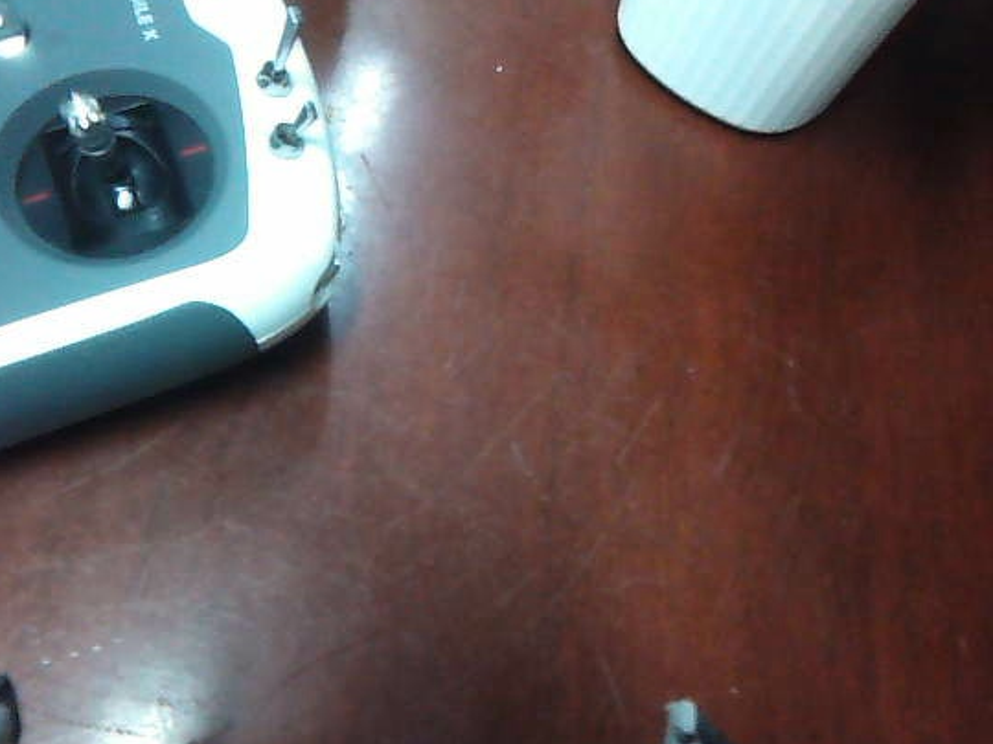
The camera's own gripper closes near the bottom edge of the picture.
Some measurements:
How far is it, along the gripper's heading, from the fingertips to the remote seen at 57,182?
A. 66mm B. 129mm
B.
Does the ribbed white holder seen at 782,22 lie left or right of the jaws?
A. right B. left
A.
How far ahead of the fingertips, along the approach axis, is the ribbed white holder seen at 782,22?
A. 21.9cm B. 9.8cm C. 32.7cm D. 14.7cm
A.
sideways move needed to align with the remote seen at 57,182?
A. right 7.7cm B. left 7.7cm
B.
